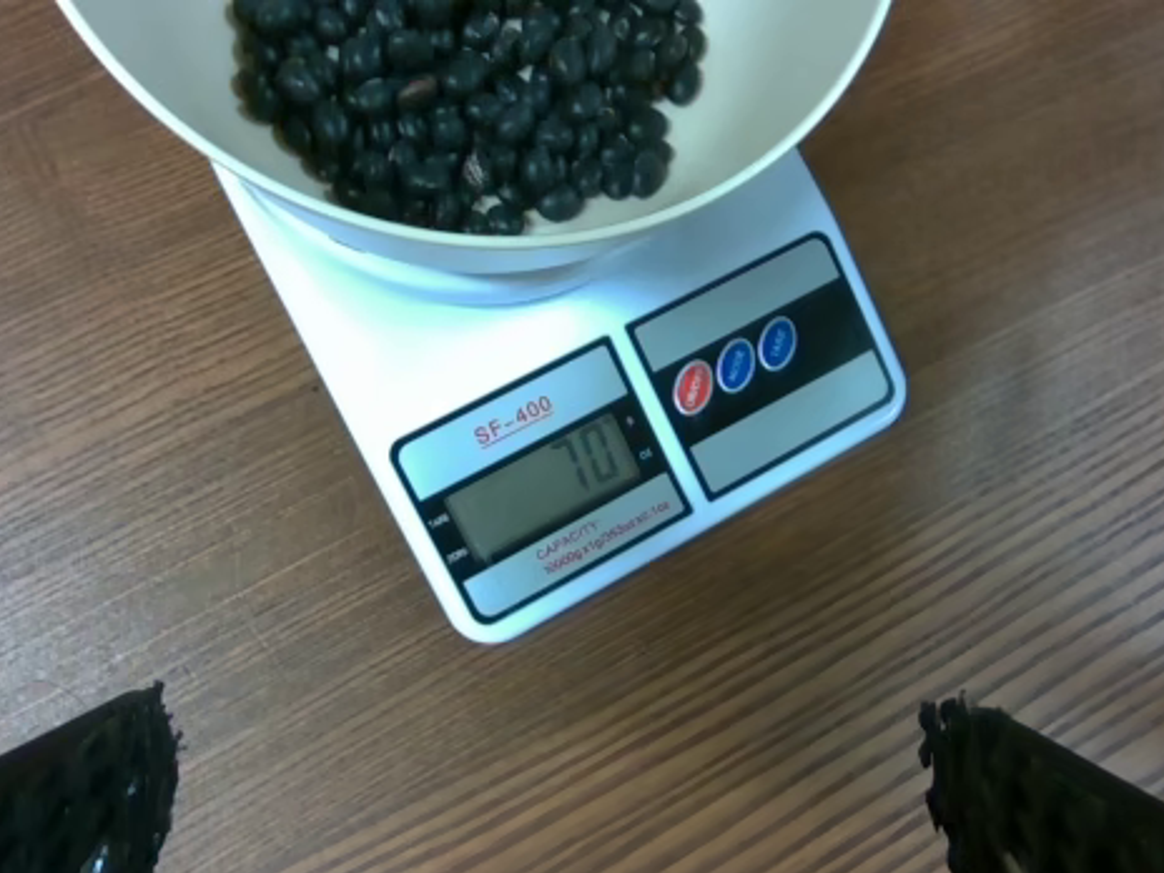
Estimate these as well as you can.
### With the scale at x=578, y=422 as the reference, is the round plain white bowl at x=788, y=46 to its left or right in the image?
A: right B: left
A

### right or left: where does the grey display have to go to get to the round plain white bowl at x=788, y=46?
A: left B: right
B

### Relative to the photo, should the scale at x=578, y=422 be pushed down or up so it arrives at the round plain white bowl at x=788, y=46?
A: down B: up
B

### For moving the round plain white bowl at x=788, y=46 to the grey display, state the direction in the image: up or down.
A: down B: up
A

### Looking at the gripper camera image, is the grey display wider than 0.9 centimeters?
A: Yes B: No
A

